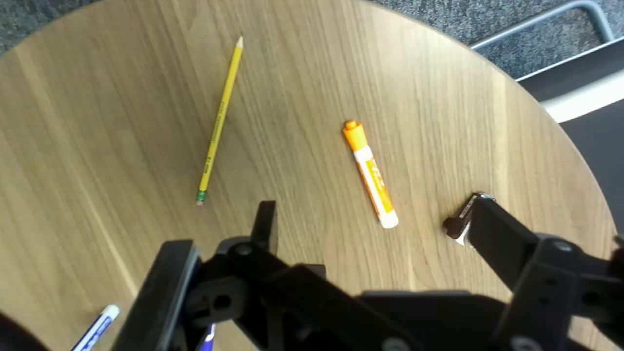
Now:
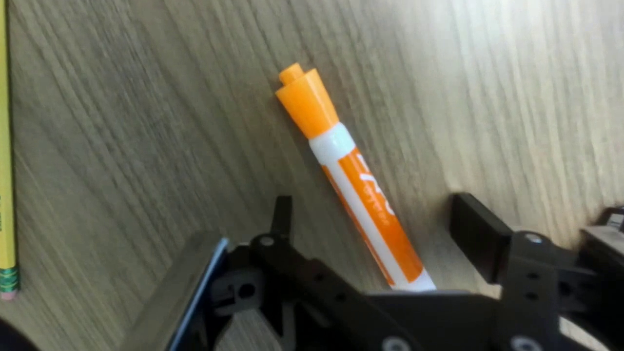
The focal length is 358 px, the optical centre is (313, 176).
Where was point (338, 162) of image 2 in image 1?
[364, 162]
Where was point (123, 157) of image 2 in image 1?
[268, 147]
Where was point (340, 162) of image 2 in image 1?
[365, 162]
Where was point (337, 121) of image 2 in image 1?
[366, 144]
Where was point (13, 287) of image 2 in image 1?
[202, 200]
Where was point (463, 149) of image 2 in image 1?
[417, 162]
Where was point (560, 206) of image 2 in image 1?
[454, 190]
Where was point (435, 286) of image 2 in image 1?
[397, 218]
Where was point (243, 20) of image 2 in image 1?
[333, 98]
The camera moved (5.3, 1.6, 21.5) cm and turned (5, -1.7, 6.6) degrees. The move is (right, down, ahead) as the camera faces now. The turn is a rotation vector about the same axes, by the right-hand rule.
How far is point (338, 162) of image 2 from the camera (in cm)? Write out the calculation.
Match in image 1: (364, 162)
Lens distortion: small
Without the rotation = (364, 162) rotated by (-5, 1.7, -6.6) degrees = (375, 187)
Parallax in x = 375 - 338 = 37 px
Pixels from centre = 375 - 313 = 62 px
Depth = (focal length * move right - pixels from centre * move ahead) / parallax = (358 * 5.3 - 62 * 21.5) / 37 = (1897.4 - 1333) / 37 = 564.4 / 37 = 15.3 cm
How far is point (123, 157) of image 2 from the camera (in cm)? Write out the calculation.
Match in image 1: (268, 147)
Lens distortion: small
Without the rotation = (268, 147) rotated by (-5, 1.7, -6.6) degrees = (278, 183)
Parallax in x = 278 - 123 = 155 px
Pixels from centre = 278 - 313 = -35 px
Depth = (focal length * move right - pixels from centre * move ahead) / parallax = (358 * 5.3 - (-35) * 21.5) / 155 = (1897.4 - (-752.5)) / 155 = 2649.9 / 155 = 17.1 cm
